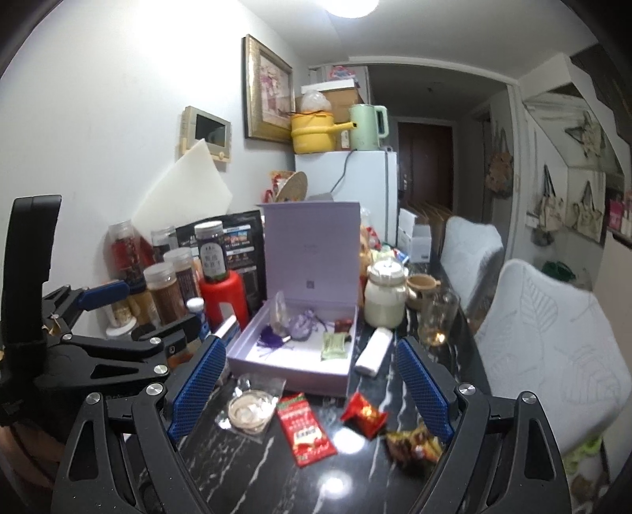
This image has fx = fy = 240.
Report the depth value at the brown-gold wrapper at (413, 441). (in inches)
around 8.9 in
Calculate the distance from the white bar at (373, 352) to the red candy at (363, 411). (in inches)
around 6.1 in
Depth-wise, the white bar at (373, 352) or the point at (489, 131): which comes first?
the white bar at (373, 352)
